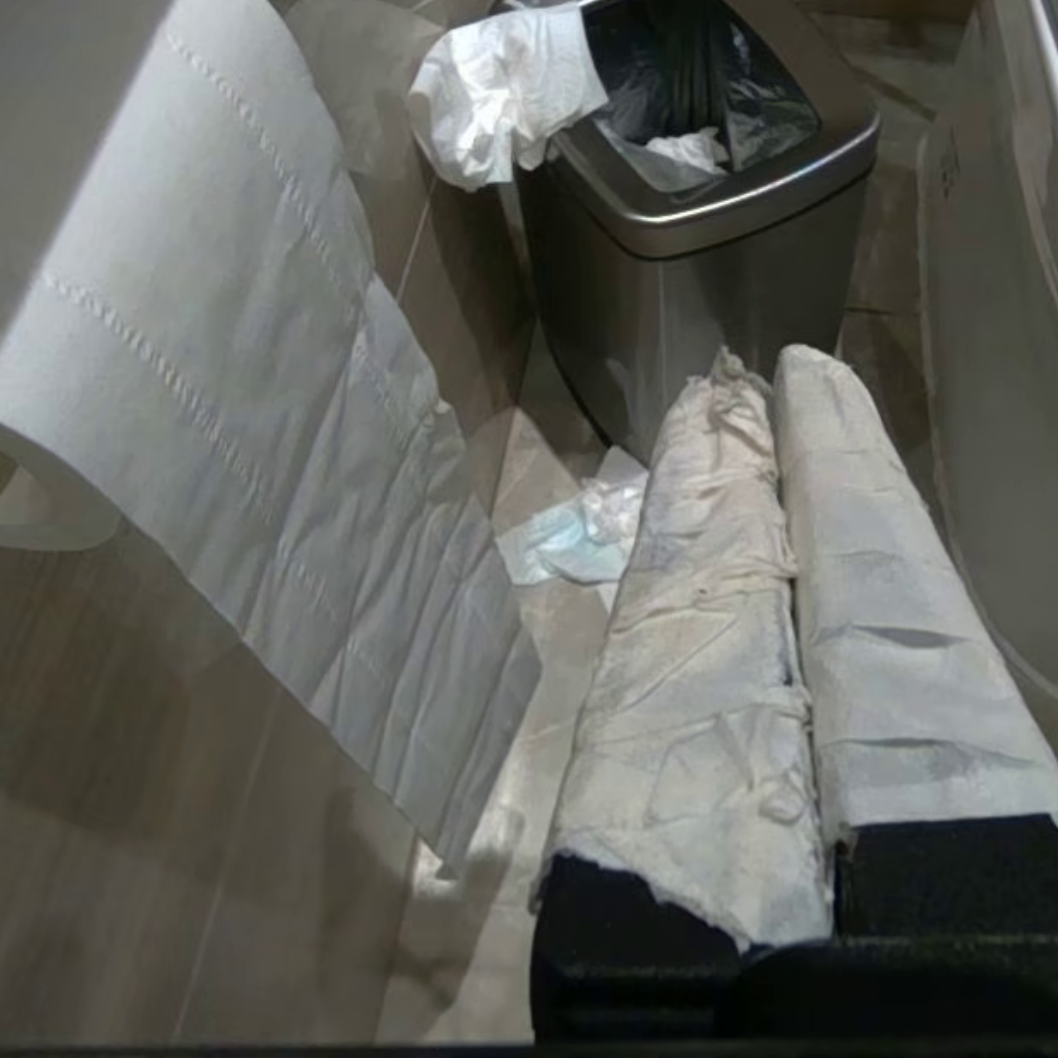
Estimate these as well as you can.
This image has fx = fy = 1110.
For the tissue at (510, 86), is its width over 200 millimeters?
A) Yes
B) No
Answer:
B
